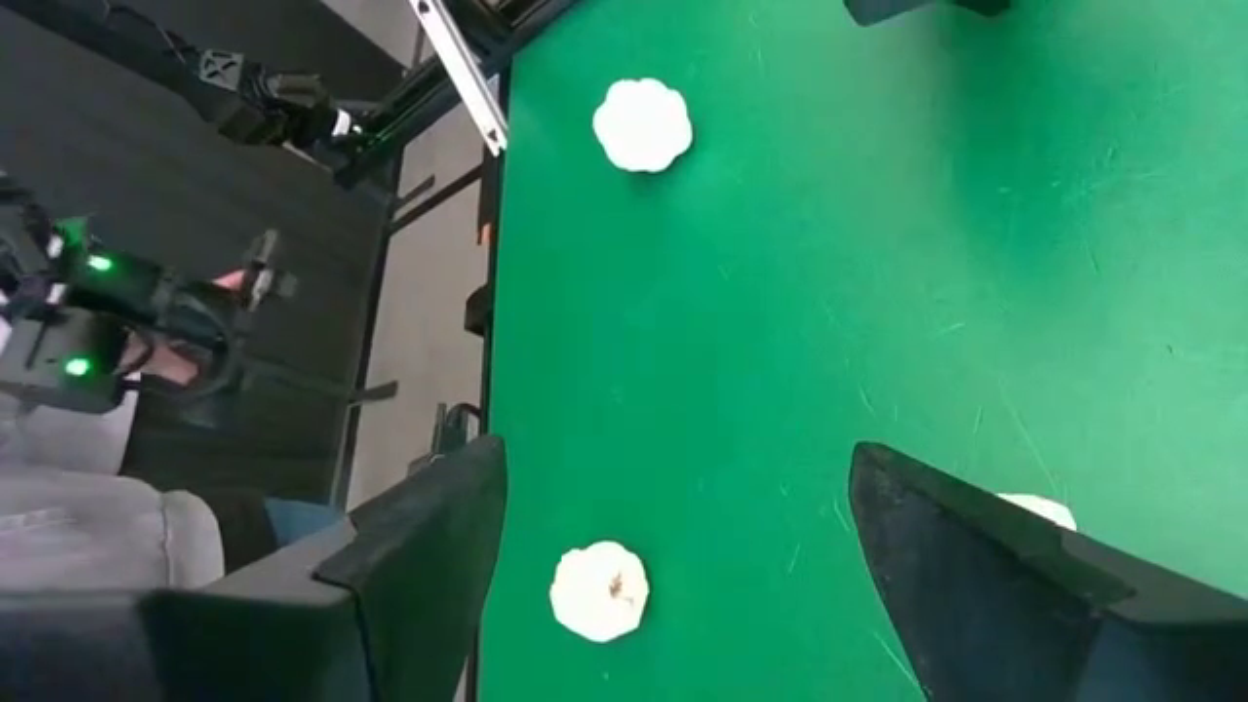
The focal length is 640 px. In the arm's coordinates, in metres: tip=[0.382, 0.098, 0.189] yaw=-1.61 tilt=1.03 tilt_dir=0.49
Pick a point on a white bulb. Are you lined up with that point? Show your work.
White bulb: pixel (599, 587)
Spot straight below the gripper: (970, 578)
Gap right in the picture ≈ -0.149 m
Gap up in the picture ≈ 0.003 m
Picture right, in the arm's axes = (cos(yaw), sin(yaw)) = (cos(-1.61), sin(-1.61)) = (-0.039, -0.999)
Picture up, in the arm's axes = (-sin(yaw), cos(yaw)) = (0.999, -0.039)
Move = gap right * picture right + gap up * picture up = -0.149 * (-0.039, -0.999) + 0.003 * (0.999, -0.039) = (0.009, 0.149) m
New position = tip + move = (0.382, 0.098) + (0.009, 0.149) = (0.391, 0.247) m
Distance to move = sqrt(0.009^2 + 0.149^2) = 0.149 m
Lined up (within 0.02 m)? 0.149 >= 0.02, so no
